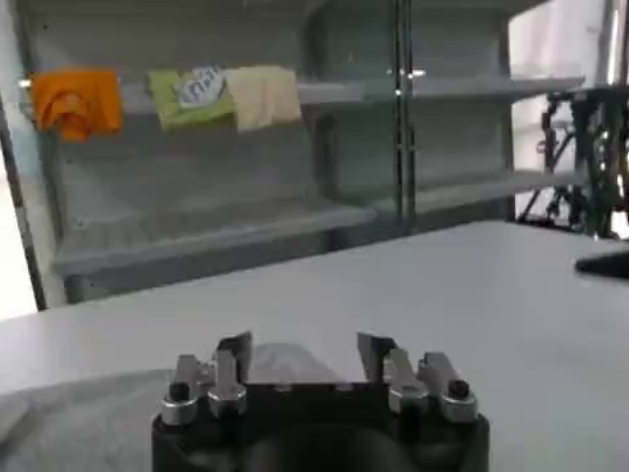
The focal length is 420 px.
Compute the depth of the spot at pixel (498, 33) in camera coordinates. 1.92 m.
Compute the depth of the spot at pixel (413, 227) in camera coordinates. 1.26 m.
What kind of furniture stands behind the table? Grey shelving
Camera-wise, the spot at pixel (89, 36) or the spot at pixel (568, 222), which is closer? The spot at pixel (89, 36).
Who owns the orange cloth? I can't tell who owns the orange cloth from this photo.
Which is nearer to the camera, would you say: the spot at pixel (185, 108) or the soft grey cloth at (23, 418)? The soft grey cloth at (23, 418).
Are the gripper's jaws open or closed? The gripper's jaws are open, with a gap between them.
